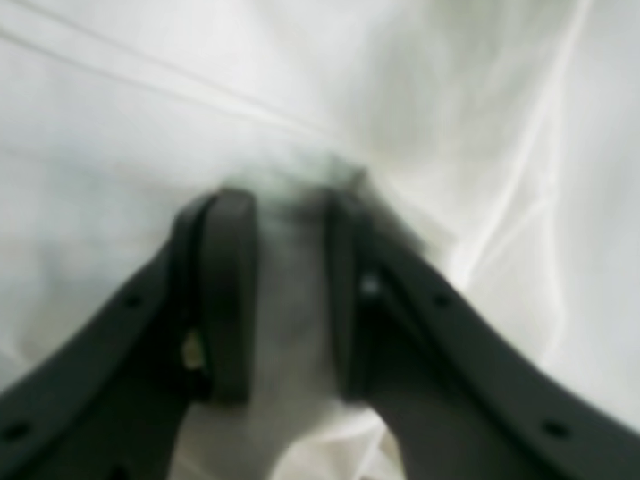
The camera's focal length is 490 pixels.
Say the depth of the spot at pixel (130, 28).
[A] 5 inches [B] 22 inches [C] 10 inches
[A]
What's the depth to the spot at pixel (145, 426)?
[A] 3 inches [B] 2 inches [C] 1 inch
[A]
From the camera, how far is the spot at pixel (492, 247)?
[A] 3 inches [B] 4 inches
[B]
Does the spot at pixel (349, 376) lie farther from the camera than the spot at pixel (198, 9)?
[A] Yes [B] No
[B]
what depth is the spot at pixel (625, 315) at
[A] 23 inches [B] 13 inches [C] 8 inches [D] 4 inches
[D]
